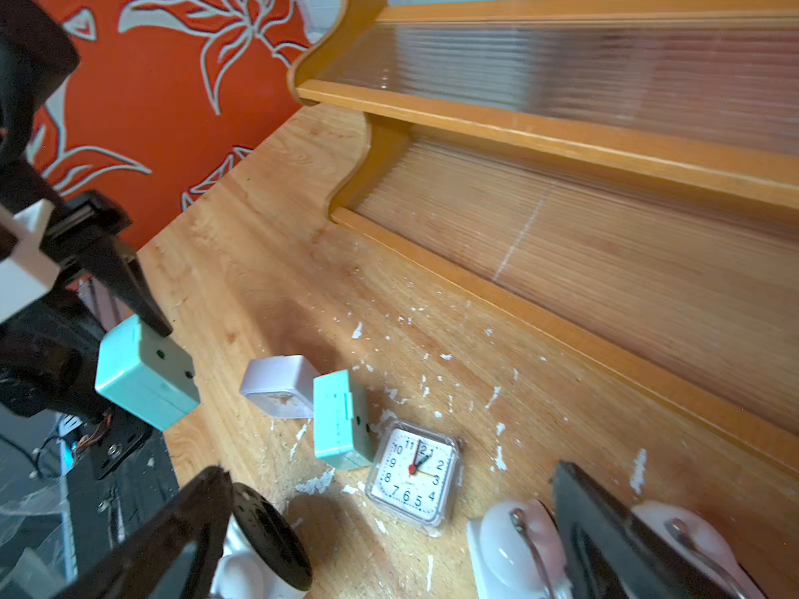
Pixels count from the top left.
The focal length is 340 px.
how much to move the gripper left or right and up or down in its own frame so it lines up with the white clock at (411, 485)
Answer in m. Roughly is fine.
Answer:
0.02 m right / 0.15 m down
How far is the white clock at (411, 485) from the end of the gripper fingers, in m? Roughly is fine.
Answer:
0.18 m
